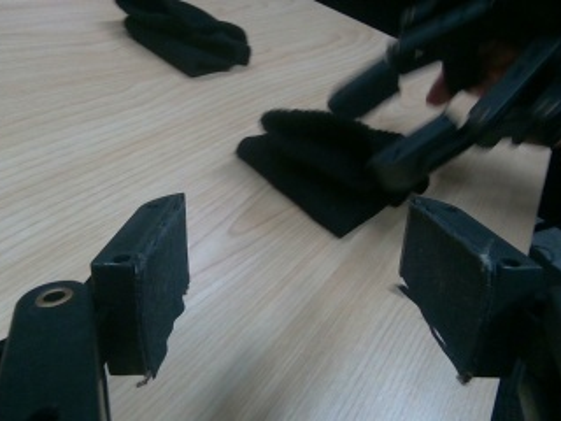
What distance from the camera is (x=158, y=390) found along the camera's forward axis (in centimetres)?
12.1

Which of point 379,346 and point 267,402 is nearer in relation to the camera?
point 267,402

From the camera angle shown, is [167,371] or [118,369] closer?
[118,369]

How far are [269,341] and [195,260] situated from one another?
0.046m

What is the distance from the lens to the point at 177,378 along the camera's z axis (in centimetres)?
12.5

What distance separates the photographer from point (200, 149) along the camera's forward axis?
21.9cm

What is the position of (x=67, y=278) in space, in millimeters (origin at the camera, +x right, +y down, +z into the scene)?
(-80, 25, 139)

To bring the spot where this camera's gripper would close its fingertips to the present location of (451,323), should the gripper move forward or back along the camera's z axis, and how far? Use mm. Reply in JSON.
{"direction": "back", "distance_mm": 34}

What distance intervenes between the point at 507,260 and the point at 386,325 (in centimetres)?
10.2

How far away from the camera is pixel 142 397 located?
0.118 metres

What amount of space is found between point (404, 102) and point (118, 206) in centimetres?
28.0

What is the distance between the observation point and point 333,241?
19.5cm

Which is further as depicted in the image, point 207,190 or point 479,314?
point 207,190

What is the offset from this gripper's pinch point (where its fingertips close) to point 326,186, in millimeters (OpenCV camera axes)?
(22, -21, 102)

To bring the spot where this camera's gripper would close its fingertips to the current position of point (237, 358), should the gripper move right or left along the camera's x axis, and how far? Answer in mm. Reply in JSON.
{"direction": "left", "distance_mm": 19}

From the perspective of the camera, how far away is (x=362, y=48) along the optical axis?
1.451ft

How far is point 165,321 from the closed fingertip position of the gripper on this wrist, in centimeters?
4.7

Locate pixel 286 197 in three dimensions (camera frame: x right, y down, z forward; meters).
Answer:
(0.003, -0.007, 0.210)

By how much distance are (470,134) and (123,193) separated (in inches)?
6.23

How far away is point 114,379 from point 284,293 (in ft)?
0.238

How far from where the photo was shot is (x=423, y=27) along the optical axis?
0.674 feet

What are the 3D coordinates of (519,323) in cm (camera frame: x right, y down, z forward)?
(4.3, 2.0, 7.0)

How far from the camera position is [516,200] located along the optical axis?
10.87 inches

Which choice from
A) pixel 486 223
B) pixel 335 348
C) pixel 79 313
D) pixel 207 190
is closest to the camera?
pixel 79 313

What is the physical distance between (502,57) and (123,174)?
20.5cm

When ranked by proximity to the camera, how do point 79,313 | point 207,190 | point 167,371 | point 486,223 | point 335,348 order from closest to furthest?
1. point 79,313
2. point 167,371
3. point 335,348
4. point 207,190
5. point 486,223

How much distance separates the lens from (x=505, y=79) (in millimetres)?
164
